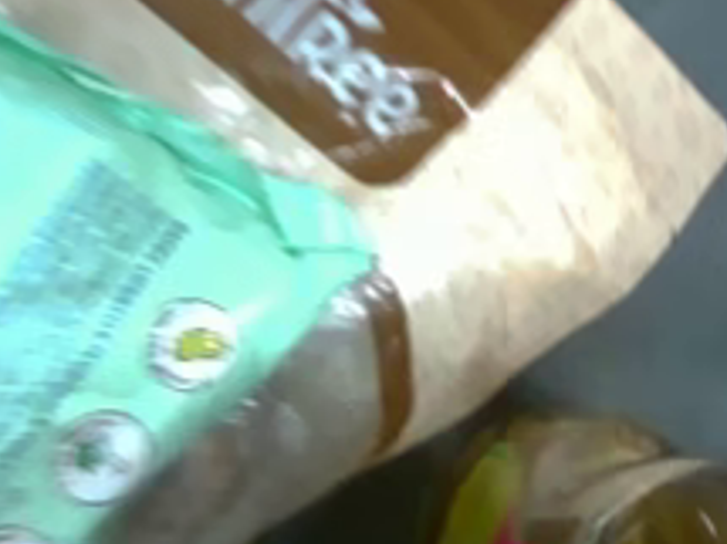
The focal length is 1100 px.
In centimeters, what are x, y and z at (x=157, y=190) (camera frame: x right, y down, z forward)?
(-2.7, -1.1, 16.6)

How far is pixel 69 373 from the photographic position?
0.16m

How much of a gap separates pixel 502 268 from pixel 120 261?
6.6 centimetres

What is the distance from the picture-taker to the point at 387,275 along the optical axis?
0.19 metres

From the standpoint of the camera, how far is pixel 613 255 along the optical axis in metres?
0.20

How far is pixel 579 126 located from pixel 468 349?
0.05 m

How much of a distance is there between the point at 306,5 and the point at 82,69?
0.04m

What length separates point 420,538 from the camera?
21.4 centimetres

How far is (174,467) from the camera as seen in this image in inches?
6.62

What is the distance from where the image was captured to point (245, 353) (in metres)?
0.16

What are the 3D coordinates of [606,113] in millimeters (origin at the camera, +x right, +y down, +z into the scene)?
(46, -30, 205)

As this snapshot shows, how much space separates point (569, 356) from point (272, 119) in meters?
0.07

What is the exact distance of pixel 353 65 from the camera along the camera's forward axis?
0.631 ft

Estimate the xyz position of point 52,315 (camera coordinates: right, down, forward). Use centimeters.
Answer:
(-4.1, 0.6, 16.3)

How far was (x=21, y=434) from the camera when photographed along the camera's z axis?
0.16 metres

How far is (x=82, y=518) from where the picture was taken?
0.516ft
